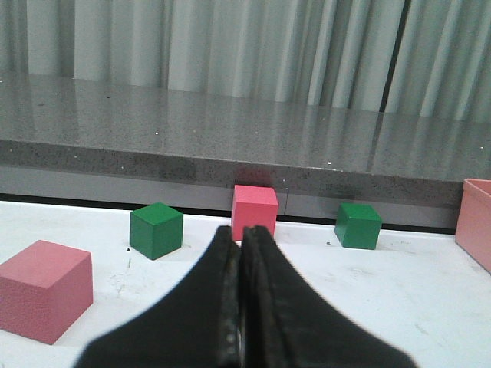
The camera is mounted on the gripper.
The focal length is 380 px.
If this photo were rotated a quarter turn counterclockwise, would the green cube at (156, 224) end up above or below the red cube at (47, 291)? Return JSON. Answer: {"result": "above"}
Judging sizes from this photo as if everything were the same distance away, would you overestimate or underestimate the size of the green cube at (156, 224) relative to the red cube at (47, 291)? Return JSON. Answer: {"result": "underestimate"}
Using the usual image convention with the origin at the top-left corner, which has a smaller row index: the green cube at (156, 224) or the red cube at (47, 291)? Return JSON. Answer: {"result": "the green cube"}
With col = int(2 * x / width), which index would the red cube at (47, 291) get, column 1 or column 0? Return JSON. Answer: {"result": "column 0"}
Using a camera frame where z increases straight out from the lens, is the z value of the green cube at (156, 224) larger than that of the red cube at (47, 291)? Return JSON. Answer: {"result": "yes"}
If the robot must leave behind whichever item appears nearer the top of the photo, which of the green cube at (156, 224) or the red cube at (47, 291) does it take? Return JSON. Answer: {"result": "the red cube"}
